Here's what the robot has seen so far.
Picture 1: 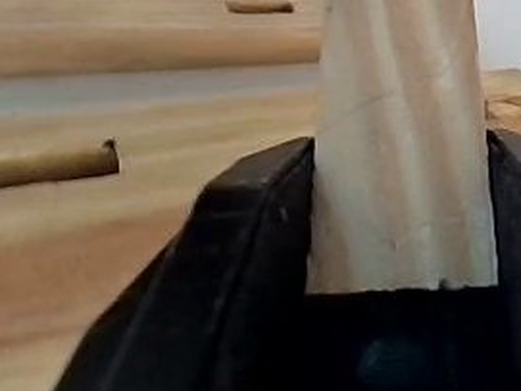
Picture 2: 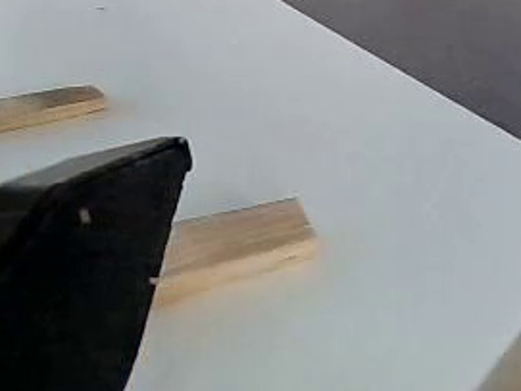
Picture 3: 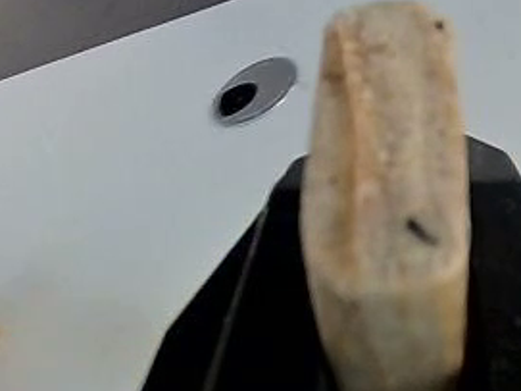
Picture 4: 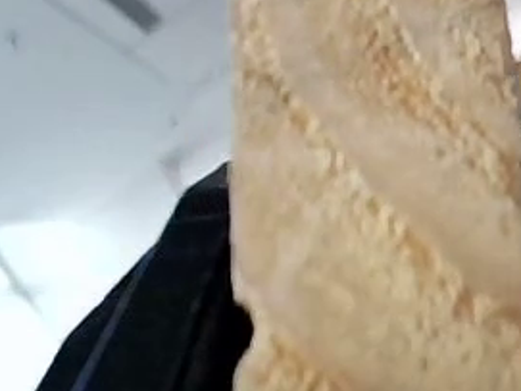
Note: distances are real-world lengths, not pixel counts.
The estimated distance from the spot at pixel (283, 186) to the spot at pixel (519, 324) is three centimetres.
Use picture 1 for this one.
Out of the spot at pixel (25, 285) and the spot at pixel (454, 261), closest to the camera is the spot at pixel (454, 261).
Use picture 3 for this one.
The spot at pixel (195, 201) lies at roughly thirty-two centimetres from the camera.
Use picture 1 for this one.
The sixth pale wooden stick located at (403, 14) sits ten centimetres from the camera.
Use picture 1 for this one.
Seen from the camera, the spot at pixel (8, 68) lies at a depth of twenty-four centimetres.
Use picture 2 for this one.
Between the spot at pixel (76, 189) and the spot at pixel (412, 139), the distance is forty-one centimetres.
